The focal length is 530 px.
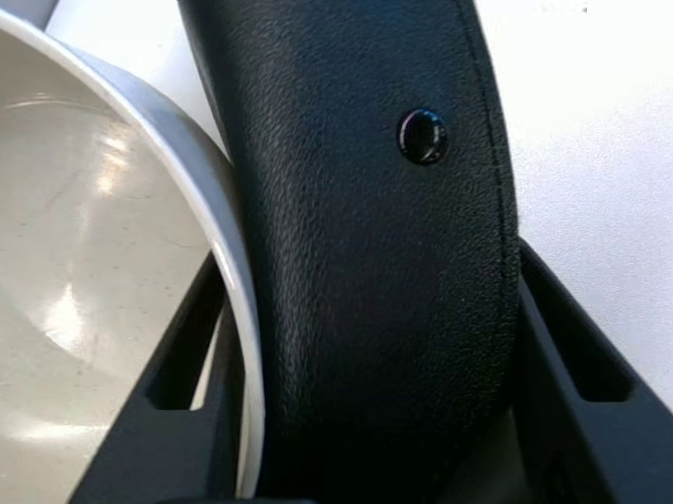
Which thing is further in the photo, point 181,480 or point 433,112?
point 433,112

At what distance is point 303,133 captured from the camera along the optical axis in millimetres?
101

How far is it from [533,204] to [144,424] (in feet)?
0.324

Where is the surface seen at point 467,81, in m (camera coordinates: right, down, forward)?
(0.025, -0.033, 0.104)

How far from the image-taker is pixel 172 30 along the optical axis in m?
0.159

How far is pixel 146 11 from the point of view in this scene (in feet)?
0.532

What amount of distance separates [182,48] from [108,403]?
4.52 inches

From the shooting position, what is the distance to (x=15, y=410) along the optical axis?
171mm

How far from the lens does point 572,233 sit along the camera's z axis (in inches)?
4.99

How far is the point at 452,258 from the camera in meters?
0.105

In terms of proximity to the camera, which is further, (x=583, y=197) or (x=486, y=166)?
(x=583, y=197)

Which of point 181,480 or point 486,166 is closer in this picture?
point 181,480

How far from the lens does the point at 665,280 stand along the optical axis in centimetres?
12.1

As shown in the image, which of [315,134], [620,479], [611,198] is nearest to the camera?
[620,479]

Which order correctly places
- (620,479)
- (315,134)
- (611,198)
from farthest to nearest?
(611,198)
(315,134)
(620,479)

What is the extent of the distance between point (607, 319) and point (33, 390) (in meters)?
0.173

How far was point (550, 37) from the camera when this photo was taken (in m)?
0.134

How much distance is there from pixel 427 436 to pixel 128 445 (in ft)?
0.187

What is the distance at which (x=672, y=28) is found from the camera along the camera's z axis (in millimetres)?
128

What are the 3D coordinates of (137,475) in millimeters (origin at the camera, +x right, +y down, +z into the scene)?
(-31, 35, 81)

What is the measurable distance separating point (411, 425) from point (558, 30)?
10.3 cm

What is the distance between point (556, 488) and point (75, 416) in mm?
147

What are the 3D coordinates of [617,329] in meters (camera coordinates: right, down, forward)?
(0.064, 0.018, 0.122)
